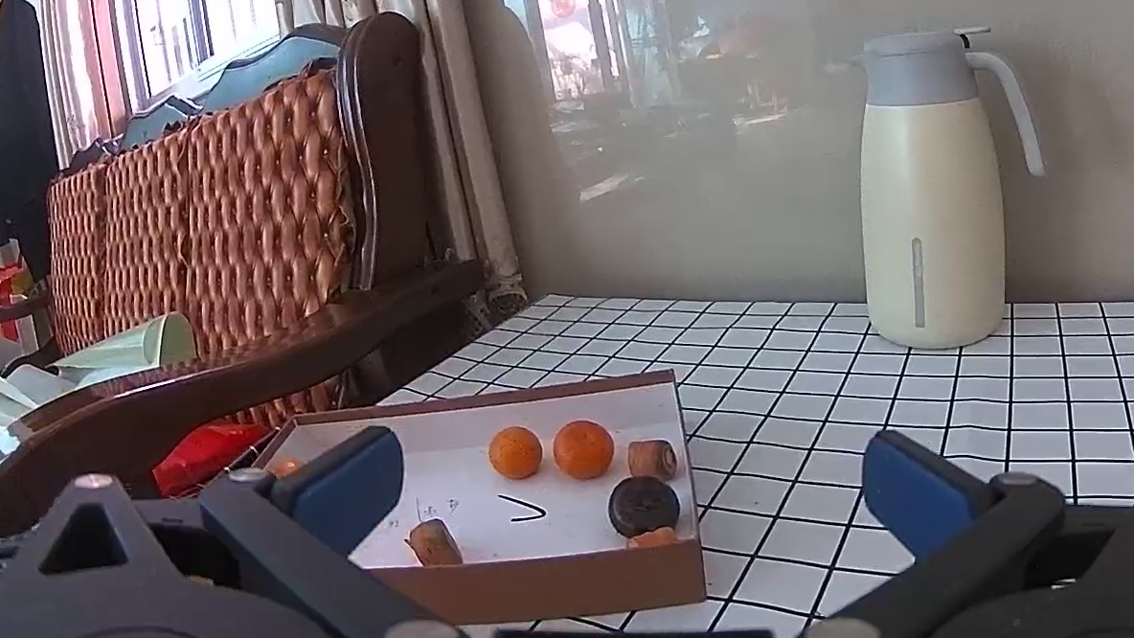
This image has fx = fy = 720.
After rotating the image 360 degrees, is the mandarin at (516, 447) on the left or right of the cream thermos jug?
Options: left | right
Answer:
left
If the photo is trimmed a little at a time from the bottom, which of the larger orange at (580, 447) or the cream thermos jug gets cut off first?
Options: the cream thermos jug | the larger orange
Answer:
the larger orange
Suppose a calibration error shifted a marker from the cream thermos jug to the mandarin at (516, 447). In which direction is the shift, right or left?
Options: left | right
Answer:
left
